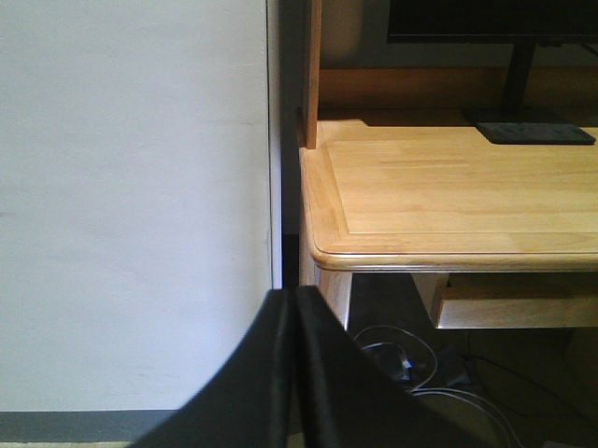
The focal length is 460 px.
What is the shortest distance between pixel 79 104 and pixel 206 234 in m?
0.290

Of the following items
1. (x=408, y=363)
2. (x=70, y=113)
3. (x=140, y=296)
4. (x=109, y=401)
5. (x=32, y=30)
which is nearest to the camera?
(x=32, y=30)

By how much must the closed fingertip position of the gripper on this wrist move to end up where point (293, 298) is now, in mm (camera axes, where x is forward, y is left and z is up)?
(-10, -1, 8)

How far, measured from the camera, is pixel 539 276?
20.88 inches

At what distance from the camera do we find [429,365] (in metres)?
1.296

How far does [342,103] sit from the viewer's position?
0.932 metres

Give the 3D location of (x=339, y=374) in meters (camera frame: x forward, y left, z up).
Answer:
(0.078, -0.008, -0.029)

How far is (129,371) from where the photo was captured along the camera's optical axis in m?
0.968

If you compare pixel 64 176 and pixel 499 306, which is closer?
pixel 499 306

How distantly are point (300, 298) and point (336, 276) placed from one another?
412 millimetres

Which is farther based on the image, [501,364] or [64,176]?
[501,364]

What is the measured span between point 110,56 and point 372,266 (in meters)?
0.481

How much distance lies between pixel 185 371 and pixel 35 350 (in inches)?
11.87

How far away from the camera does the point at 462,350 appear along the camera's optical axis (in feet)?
4.428

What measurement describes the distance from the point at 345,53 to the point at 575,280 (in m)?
0.600

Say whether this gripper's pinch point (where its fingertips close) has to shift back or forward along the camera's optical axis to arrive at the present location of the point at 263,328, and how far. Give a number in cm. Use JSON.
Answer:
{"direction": "back", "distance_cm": 2.6}

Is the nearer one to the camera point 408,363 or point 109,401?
point 109,401

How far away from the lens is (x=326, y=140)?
0.785 m

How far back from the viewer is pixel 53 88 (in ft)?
2.272

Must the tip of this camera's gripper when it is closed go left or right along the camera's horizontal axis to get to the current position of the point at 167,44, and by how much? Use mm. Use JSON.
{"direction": "left", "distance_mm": 174}

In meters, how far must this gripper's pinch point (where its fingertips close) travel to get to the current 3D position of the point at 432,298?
0.461

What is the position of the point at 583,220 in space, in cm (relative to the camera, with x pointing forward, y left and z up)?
(55.1, -34.7, -1.9)

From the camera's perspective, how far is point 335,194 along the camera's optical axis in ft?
1.984

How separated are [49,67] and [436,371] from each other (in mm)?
1165

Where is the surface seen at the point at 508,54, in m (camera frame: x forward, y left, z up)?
(0.926, -0.435, 0.298)

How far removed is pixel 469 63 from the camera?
942 millimetres

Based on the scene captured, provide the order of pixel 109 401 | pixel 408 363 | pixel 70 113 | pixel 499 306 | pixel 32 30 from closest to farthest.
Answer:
1. pixel 499 306
2. pixel 32 30
3. pixel 70 113
4. pixel 109 401
5. pixel 408 363
